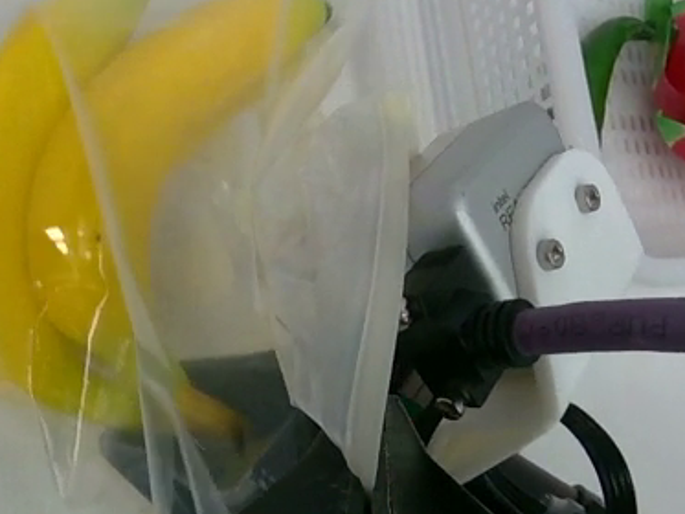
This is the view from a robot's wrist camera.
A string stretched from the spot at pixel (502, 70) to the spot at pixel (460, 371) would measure 274 mm.
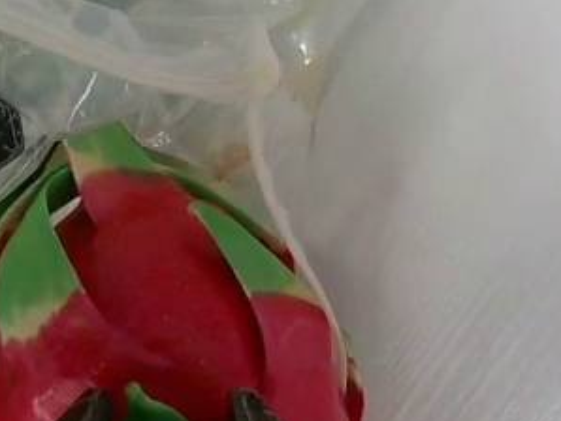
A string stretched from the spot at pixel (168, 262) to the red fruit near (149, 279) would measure 6 mm.
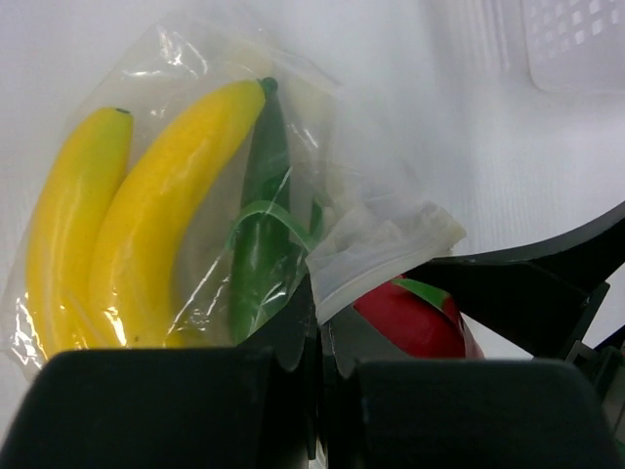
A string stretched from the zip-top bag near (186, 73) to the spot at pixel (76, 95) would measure 62 mm.
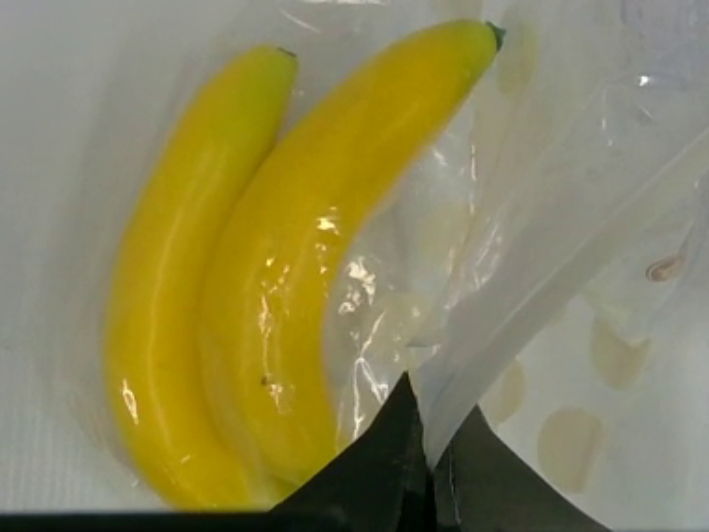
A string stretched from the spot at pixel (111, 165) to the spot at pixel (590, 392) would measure 222 mm.
